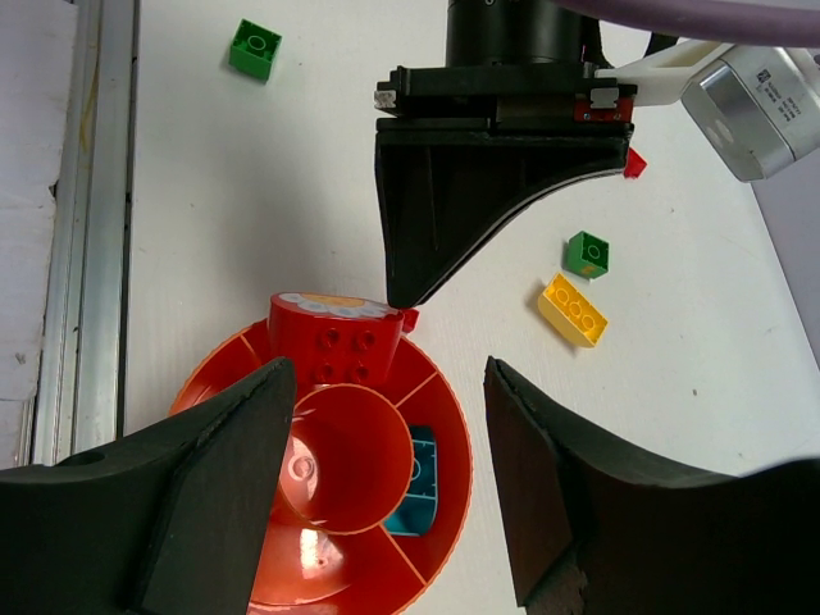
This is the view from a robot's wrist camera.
Query: What depth does the camera see the green brick at (254, 45) at (centimeters)?
Result: Maybe 39.2 cm.
Query: Okay, and how long is the yellow brick at (568, 310) (centimeters)?
Result: 6.3 cm, roughly.
